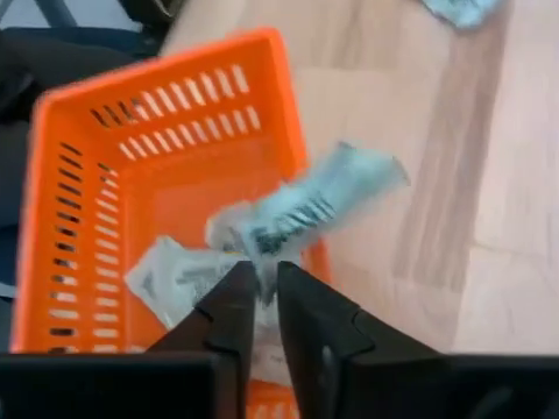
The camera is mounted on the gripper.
Is the Stevia sachet at pixel 318,203 on the left or right of the gripper as seen in the photo?

right

